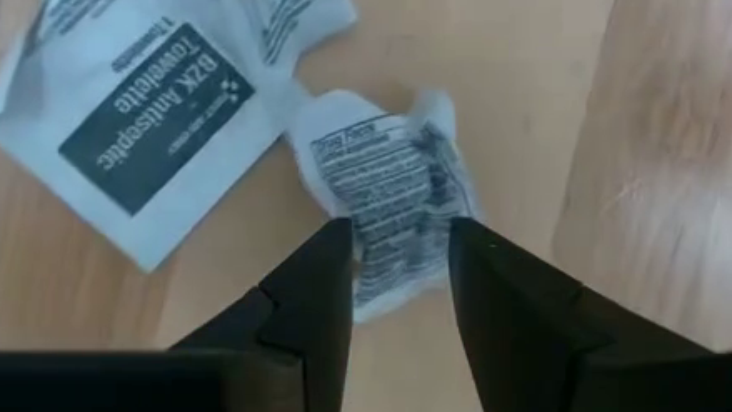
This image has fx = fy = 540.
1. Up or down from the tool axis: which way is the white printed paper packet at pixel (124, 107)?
up
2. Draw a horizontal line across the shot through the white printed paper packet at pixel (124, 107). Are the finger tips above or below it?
below
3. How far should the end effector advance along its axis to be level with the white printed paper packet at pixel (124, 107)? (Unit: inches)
0.3 in
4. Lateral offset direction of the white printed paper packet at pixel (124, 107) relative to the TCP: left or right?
left
